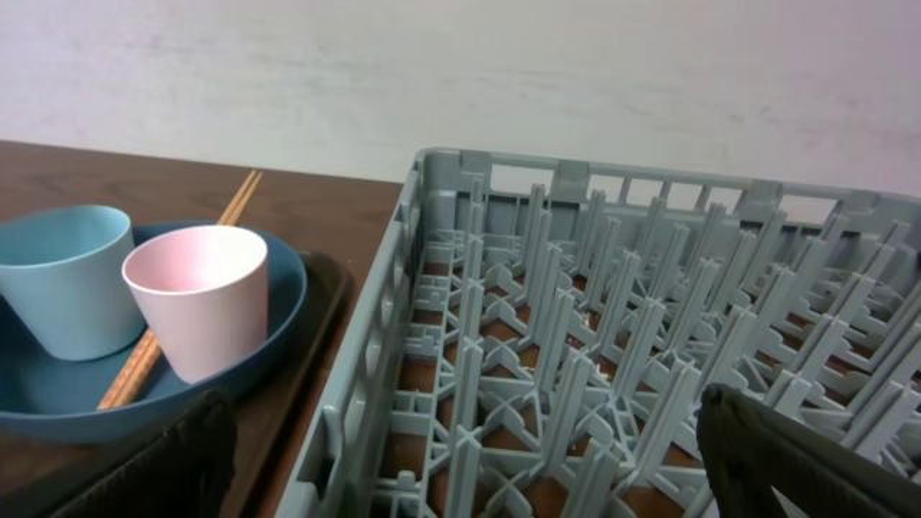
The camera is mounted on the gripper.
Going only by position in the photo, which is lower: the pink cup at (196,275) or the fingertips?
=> the fingertips
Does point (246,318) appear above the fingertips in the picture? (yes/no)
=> yes
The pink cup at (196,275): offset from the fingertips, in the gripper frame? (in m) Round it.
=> left 0.17 m, down 0.07 m, forward 0.20 m
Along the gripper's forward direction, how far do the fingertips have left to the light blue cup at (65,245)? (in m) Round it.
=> 0.21 m
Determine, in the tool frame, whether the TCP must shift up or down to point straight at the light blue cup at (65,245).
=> down
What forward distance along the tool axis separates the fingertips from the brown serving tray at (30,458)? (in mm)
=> 110 mm
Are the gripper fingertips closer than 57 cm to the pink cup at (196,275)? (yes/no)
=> yes
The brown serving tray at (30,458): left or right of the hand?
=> left
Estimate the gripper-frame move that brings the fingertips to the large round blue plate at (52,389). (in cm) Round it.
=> left 25 cm, down 12 cm, forward 15 cm
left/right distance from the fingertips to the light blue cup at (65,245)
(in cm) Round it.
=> left 26 cm
